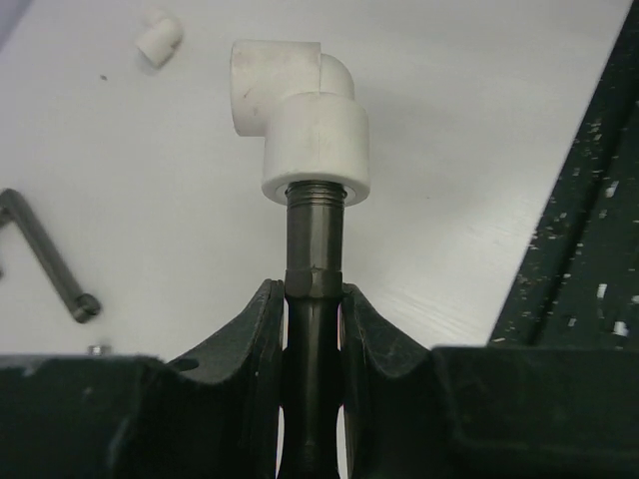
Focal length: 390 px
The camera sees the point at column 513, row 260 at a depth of 35.6 cm.
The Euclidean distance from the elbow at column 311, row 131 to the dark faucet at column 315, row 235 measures 3.3 cm.
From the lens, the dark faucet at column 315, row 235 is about 12.9 cm away.
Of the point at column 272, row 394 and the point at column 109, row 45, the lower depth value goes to the point at column 272, row 394.
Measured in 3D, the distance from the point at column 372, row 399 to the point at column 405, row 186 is 34.3 cm.
